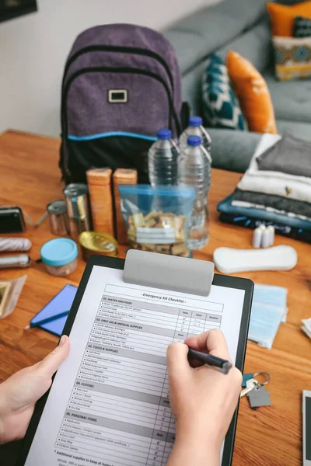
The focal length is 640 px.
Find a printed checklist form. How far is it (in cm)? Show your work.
Position in the image: (124, 371)
Edge pixels: (58, 464), (212, 286)
Apparent size = √((212 - 58)² + (464 - 286)²) = 235 px
True size ≈ 31.3 cm
Distance = focal length · true size / apparent size = 640 · 31.3 / 235 = 85.2 cm
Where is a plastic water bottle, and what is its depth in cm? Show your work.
Position in the image: (201, 184)
Edge pixels: (193, 135), (200, 248)
Apparent size = √((200 - 193)² + (248 - 135)²) = 113 px
True size ≈ 21.3 cm
Distance = focal length · true size / apparent size = 640 · 21.3 / 113 = 120.6 cm
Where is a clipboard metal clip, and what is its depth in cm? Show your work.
Position in the image: (169, 272)
Edge pixels: (124, 265), (212, 279)
Apparent size = √((212 - 124)² + (279 - 265)²) = 89 px
True size ≈ 12.4 cm
Distance = focal length · true size / apparent size = 640 · 12.4 / 89 = 89.2 cm
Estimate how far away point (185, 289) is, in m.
0.88
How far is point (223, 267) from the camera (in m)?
1.10
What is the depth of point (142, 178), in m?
1.23
